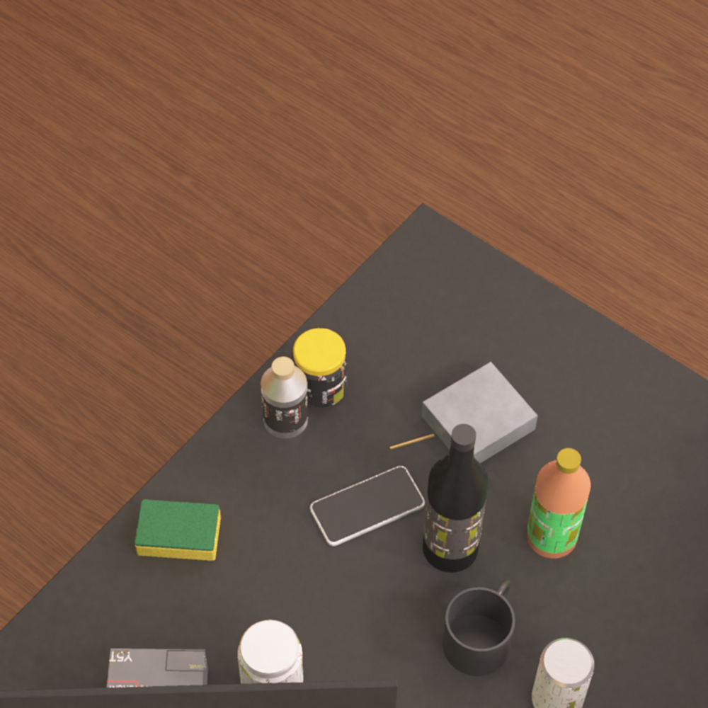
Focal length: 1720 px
distance the bottle at pixel (558, 505) to the jar at pixel (270, 654)	0.42 m
the can at pixel (563, 675) depth	2.10 m
camera range to the spot at (55, 238)	3.70 m
the spot at (328, 234) camera range	3.71 m
the spot at (397, 471) z distance from camera	2.39 m
